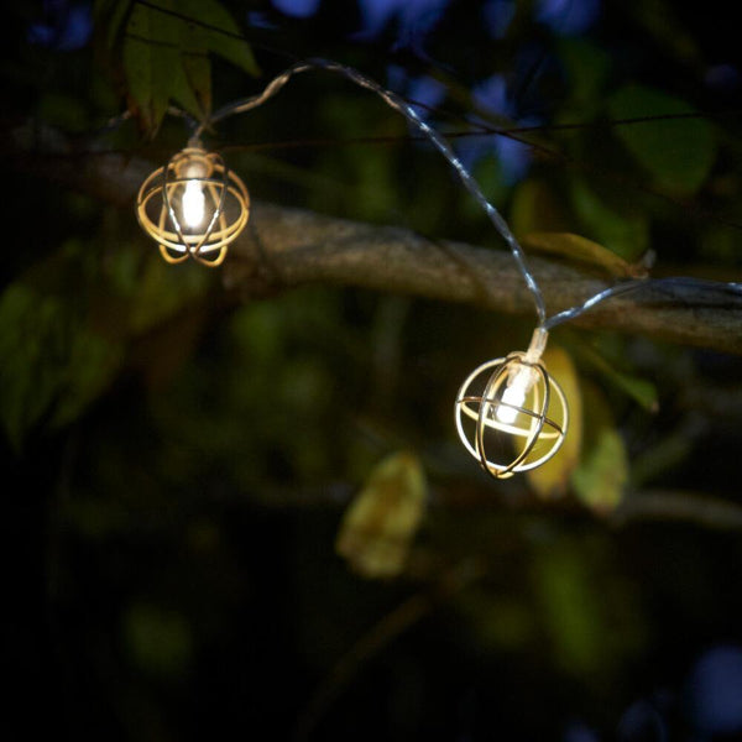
(1) Say the depth of the green leaf at x=600, y=456. In inches, please. Reply in plain English.
Solution: That's 16.7 inches.
(2) Determine the physical width of the green leaf at x=600, y=456. In inches, please. Reply in plain English.
Solution: 0.7 inches wide.
(3) I want to know how far the blurred leaf at x=573, y=440 is from the camera. In inches, please. Reply in plain English.
Solution: Close to 15.9 inches.
